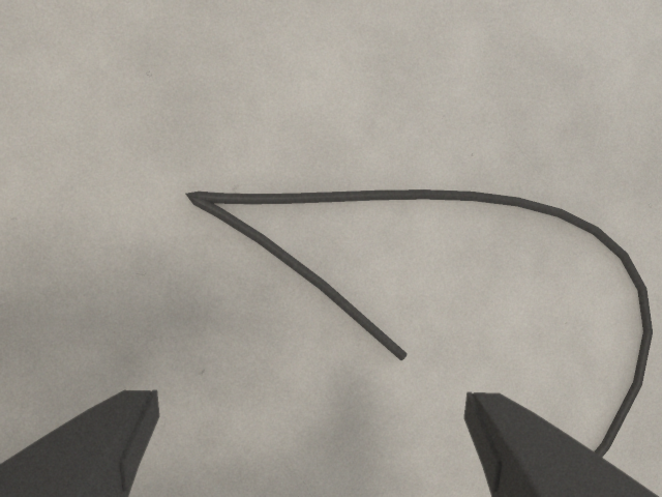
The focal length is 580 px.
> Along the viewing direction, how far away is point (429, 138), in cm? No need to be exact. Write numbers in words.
Twenty-four centimetres.
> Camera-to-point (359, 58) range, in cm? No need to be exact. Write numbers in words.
Twenty-three centimetres.
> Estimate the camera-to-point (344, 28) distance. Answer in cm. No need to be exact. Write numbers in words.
Twenty-three centimetres.
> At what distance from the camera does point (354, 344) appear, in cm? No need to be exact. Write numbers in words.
Twenty-three centimetres.
